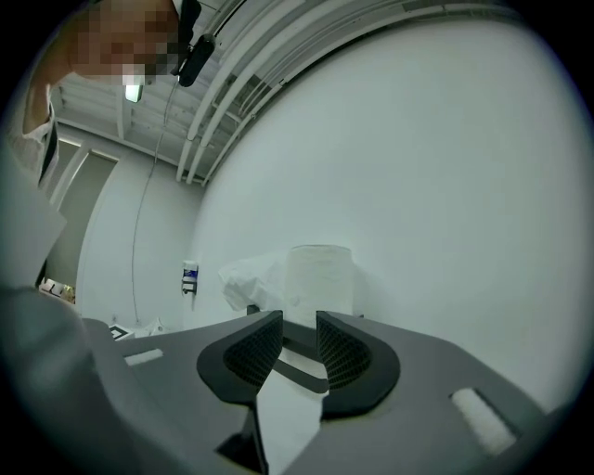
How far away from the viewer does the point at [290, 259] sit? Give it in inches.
around 7.1 in

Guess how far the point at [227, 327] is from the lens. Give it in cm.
around 7.3 cm

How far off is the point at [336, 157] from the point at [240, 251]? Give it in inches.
around 16.3 in

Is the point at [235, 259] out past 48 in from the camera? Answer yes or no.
no

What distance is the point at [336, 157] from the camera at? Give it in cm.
around 27.4 cm

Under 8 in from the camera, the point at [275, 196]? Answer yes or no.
no

